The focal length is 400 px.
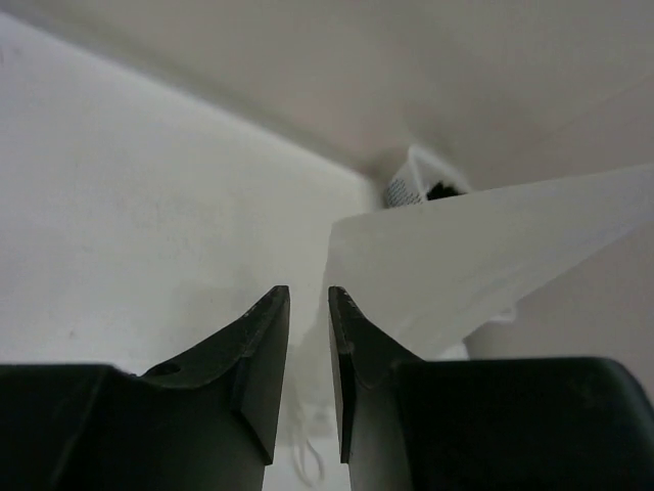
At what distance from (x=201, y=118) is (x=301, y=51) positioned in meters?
0.179

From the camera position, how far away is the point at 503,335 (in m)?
0.812

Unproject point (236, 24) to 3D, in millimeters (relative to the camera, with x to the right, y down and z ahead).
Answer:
(-110, -300, 522)

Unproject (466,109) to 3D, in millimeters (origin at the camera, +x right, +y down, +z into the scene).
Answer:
(267, -256, 719)

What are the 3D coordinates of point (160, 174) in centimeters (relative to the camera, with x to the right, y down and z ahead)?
(-20.3, -9.8, 50.8)

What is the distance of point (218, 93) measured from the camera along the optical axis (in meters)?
0.616

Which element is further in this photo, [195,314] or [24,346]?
[195,314]

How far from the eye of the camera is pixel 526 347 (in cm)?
77.4

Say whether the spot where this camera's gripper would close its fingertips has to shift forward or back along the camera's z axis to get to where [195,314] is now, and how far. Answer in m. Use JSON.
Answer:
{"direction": "forward", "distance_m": 0.307}

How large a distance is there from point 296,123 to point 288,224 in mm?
193

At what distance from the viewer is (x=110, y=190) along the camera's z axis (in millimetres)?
451

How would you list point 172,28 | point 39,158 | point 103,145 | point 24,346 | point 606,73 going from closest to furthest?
point 24,346, point 39,158, point 103,145, point 172,28, point 606,73

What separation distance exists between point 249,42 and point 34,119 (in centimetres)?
28.4

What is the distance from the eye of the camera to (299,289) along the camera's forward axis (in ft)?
1.916

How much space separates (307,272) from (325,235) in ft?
0.312

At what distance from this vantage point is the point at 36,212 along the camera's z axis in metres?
0.388

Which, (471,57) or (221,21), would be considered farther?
(471,57)

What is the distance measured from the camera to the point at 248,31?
533 mm

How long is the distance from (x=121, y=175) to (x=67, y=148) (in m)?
0.059

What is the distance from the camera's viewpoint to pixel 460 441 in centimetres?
3.0

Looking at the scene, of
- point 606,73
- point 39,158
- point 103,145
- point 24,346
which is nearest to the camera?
point 24,346

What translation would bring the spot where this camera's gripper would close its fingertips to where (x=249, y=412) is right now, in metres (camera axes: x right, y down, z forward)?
(-0.011, 0.019, -0.062)

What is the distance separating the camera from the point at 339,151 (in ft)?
2.554

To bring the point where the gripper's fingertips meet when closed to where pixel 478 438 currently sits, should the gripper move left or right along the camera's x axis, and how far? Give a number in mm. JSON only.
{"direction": "right", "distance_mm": 17}

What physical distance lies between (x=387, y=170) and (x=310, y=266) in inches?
12.93

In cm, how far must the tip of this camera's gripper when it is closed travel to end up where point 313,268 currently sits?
47.4

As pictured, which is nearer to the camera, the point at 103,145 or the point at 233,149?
the point at 103,145
